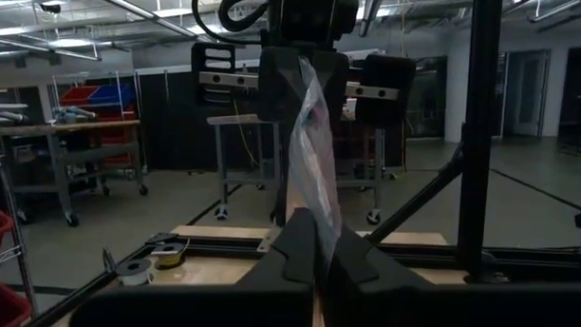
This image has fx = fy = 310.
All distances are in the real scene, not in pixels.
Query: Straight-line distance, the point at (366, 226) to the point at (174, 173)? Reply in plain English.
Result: About 3.48 m apart.
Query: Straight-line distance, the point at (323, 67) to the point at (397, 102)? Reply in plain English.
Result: About 0.08 m apart.
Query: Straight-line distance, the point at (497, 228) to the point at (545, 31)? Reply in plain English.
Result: About 4.62 m apart.
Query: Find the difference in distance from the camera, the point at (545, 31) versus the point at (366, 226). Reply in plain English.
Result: Something like 2.52 m.
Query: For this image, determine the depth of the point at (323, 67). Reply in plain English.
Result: The point at (323, 67) sits about 0.24 m away.
